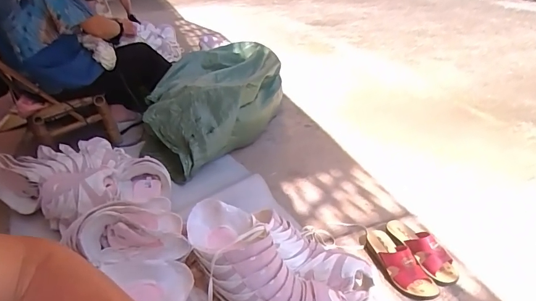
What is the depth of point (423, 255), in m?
0.942
